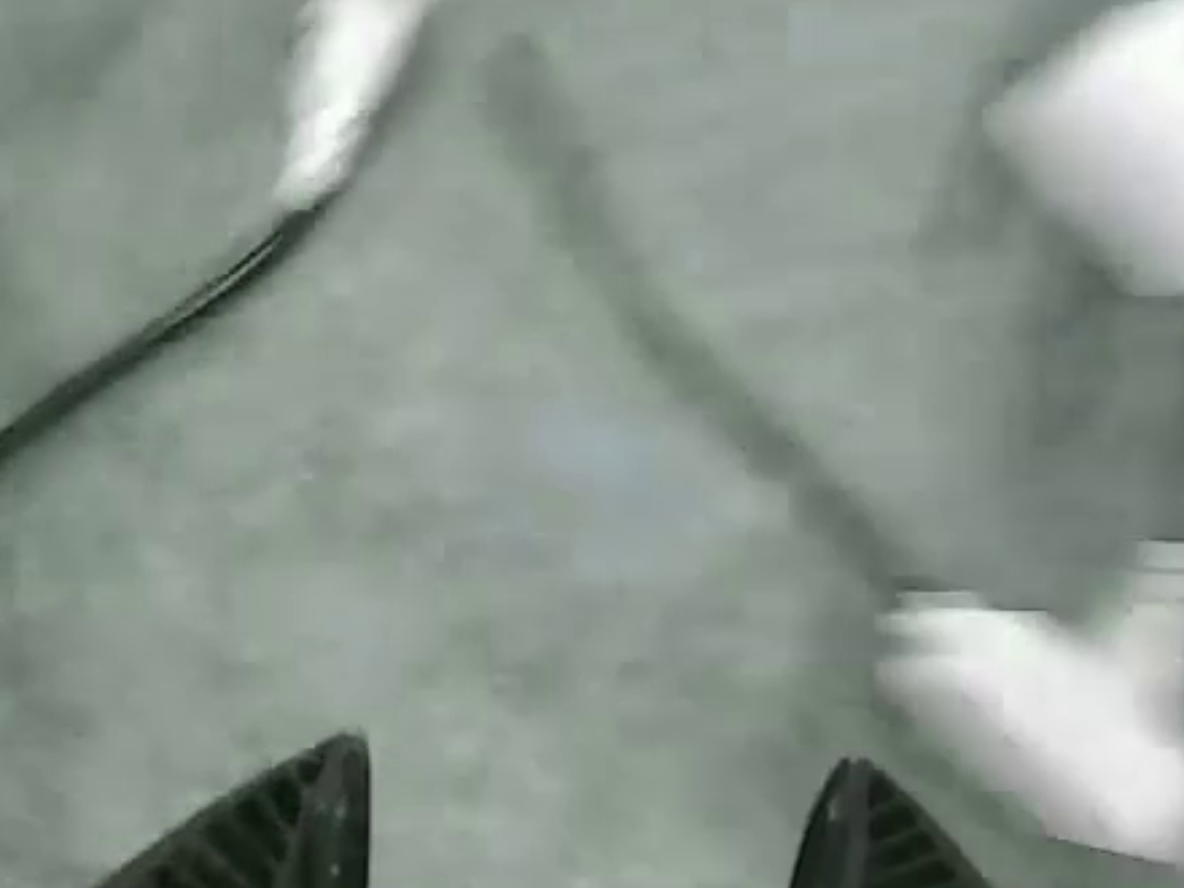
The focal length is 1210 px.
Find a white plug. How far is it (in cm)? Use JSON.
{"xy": [364, 22], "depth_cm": 24.1}
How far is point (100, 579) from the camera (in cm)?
23.1
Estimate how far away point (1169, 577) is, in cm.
25.1
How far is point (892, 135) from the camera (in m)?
0.25
